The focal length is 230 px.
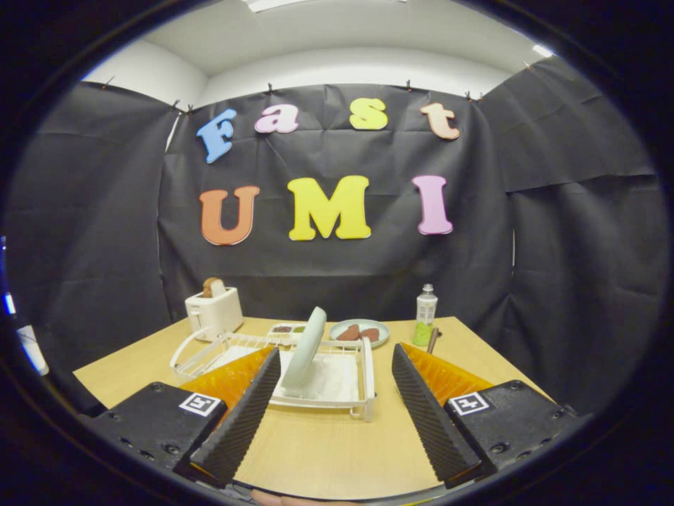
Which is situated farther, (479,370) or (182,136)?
(182,136)

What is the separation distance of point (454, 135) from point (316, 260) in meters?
1.005

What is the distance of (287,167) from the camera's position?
3.063ft

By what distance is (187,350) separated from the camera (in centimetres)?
50.3

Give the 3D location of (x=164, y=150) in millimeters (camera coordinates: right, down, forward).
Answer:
(-954, -661, 836)

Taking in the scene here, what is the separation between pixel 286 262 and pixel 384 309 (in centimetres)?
47.8

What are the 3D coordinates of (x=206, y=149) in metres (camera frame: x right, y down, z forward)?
(-0.680, -0.628, 0.916)

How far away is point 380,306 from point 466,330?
38.9 cm

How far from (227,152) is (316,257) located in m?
0.753

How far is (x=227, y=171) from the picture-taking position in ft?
3.056

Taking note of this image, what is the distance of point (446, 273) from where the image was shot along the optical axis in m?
0.907

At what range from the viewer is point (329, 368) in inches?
18.61

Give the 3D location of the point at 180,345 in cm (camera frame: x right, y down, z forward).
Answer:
(-49.2, 32.5, 51.9)

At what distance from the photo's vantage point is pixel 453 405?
0.058m

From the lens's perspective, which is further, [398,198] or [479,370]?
[398,198]

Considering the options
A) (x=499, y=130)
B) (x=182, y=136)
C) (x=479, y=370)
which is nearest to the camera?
(x=479, y=370)

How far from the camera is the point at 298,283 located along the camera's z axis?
94.4 cm

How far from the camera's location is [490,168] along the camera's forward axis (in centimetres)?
86.1

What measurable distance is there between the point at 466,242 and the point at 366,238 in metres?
0.461

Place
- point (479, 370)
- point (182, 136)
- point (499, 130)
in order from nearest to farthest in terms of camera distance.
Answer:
point (479, 370), point (499, 130), point (182, 136)

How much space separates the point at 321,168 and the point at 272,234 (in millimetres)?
395

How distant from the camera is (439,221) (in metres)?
0.902

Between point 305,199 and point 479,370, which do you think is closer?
point 479,370
